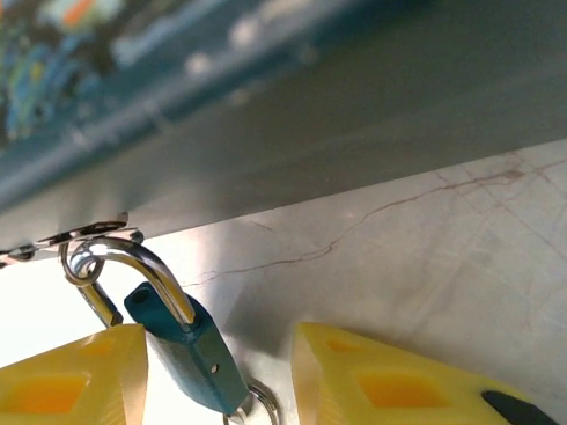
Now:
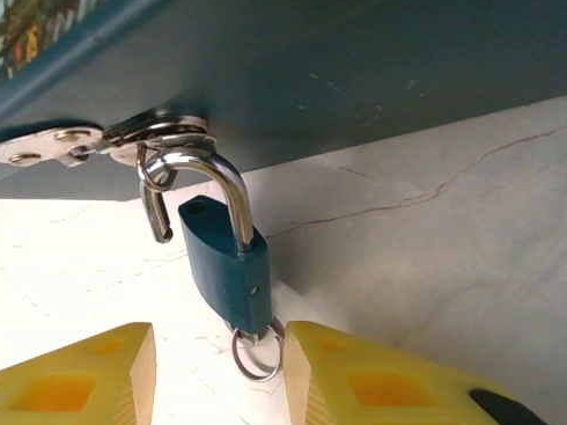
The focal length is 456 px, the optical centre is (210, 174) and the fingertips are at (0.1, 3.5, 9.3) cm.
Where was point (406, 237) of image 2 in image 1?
[308, 290]
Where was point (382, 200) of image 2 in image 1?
[286, 254]
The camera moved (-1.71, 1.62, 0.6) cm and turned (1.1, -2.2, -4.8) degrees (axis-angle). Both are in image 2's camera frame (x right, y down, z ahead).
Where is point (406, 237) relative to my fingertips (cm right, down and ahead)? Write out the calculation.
Match in image 1: (308, 290)
Lens distortion: small
With the camera's turn undone = (308, 290) rotated by (-1.1, 2.2, 4.8) degrees = (316, 309)
Disparity in x = 316 − 406 = -90 px
Pixels from centre = 316 − 210 = 106 px
Depth = (focal length × move right − pixels from centre × move ahead) / disparity = (456 × (-1.71) − 106 × 0.6) / (-90) = (-779.76 − 63.6) / (-90) = -843.36 / (-90) = 9.4 cm
Right of the camera = (x − centre x) × depth / focal length = (406 − 210) × 9.4 / 456 = 4.0 cm
Down from the camera = (y − centre y) × depth / focal length = (237 − 174) × 9.4 / 456 = 1.3 cm
From the fingertips = (right, down, depth) − fingertips = (4.0, 1.3, 9.4) − (0.1, 3.5, 9.3) = (3.9, -2.2, 0.1) cm
Between the fingers? no
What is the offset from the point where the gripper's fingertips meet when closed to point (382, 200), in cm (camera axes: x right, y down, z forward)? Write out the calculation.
Match in image 1: (286, 254)
Lens distortion: small
With the camera's turn undone = (286, 254) rotated by (-1.1, 2.2, 4.8) degrees = (297, 271)
Disparity in x = 297 − 382 = -85 px
Pixels from centre = 297 − 210 = 87 px
Depth = (focal length × move right − pixels from centre × move ahead) / disparity = (456 × (-1.71) − 87 × 0.6) / (-85) = (-779.76 − 52.2) / (-85) = -831.96 / (-85) = 9.8 cm
Right of the camera = (x − centre x) × depth / focal length = (382 − 210) × 9.8 / 456 = 3.7 cm
Down from the camera = (y − centre y) × depth / focal length = (200 − 174) × 9.8 / 456 = 0.6 cm
From the fingertips = (right, down, depth) − fingertips = (3.7, 0.6, 9.8) − (0.1, 3.5, 9.3) = (3.6, -2.9, 0.5) cm
Between the fingers? no
